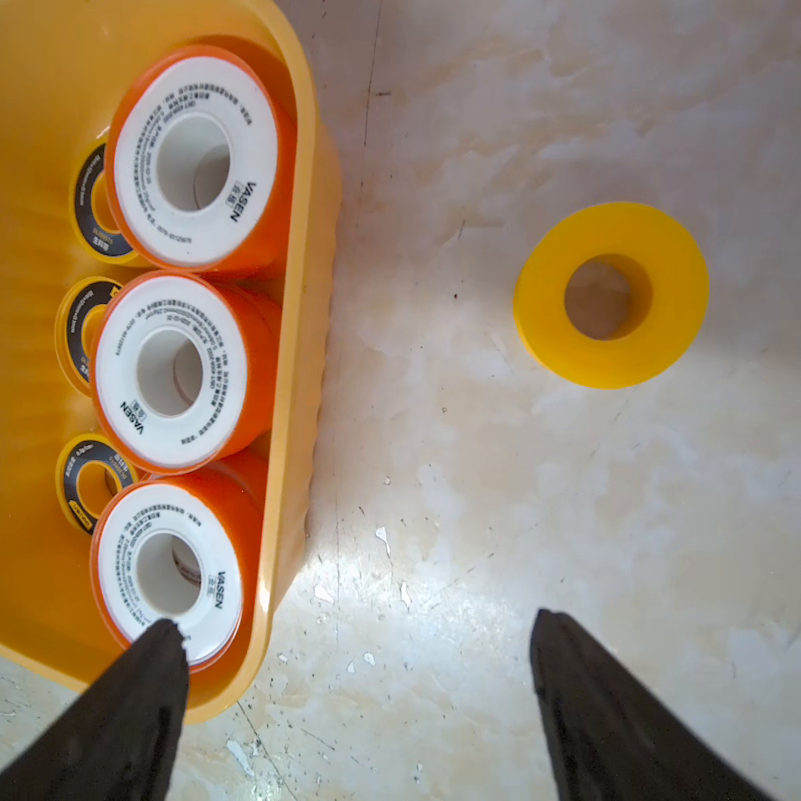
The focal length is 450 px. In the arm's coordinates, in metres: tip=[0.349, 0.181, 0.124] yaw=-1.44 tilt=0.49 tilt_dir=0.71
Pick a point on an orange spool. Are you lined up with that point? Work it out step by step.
Orange spool: pixel (199, 135)
Spot straight below the gripper: (433, 495)
Gap right in the image ≈ -0.082 m
Gap up in the image ≈ 0.133 m
Image right, in the arm's axes = (cos(yaw), sin(yaw)) = (cos(-1.44), sin(-1.44)) = (0.130, -0.991)
Image up, in the arm's axes = (-sin(yaw), cos(yaw)) = (0.991, 0.130)
Move = gap right × image right + gap up × image up = -0.082 × (0.130, -0.991) + 0.133 × (0.991, 0.130) = (0.121, 0.099) m
Goal = tip + move = (0.349, 0.181) + (0.121, 0.099) = (0.470, 0.280) m
Length of the move = √(0.121² + 0.099²) = 0.156 m
Lined up (within 0.02 m)? 0.156 ≥ 0.02, so no
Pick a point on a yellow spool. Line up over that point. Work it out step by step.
Yellow spool: pixel (631, 237)
Spot straight below the gripper: (433, 495)
Gap right in the image ≈ 0.067 m
Gap up in the image ≈ 0.095 m
Image right, in the arm's axes = (cos(yaw), sin(yaw)) = (cos(-1.44), sin(-1.44)) = (0.130, -0.991)
Image up, in the arm's axes = (-sin(yaw), cos(yaw)) = (0.991, 0.130)
Move = gap right × image right + gap up × image up = 0.067 × (0.130, -0.991) + 0.095 × (0.991, 0.130) = (0.103, -0.054) m
Goal = tip + move = (0.349, 0.181) + (0.103, -0.054) = (0.452, 0.127) m
Length of the move = √(0.103² + (-0.054)²) = 0.116 m
Lined up already (within 0.02 m)? 0.116 ≥ 0.02, so no
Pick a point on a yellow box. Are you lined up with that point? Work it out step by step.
Yellow box: pixel (39, 65)
Spot straight below the gripper: (433, 495)
Gap right in the image ≈ -0.157 m
Gap up in the image ≈ 0.167 m
Image right, in the arm's axes = (cos(yaw), sin(yaw)) = (cos(-1.44), sin(-1.44)) = (0.130, -0.991)
Image up, in the arm's axes = (-sin(yaw), cos(yaw)) = (0.991, 0.130)
Move = gap right × image right + gap up × image up = -0.157 × (0.130, -0.991) + 0.167 × (0.991, 0.130) = (0.145, 0.177) m
Goal = tip + move = (0.349, 0.181) + (0.145, 0.177) = (0.494, 0.358) m
Length of the move = √(0.145² + 0.177²) = 0.229 m
Lined up (within 0.02 m)? 0.229 ≥ 0.02, so no
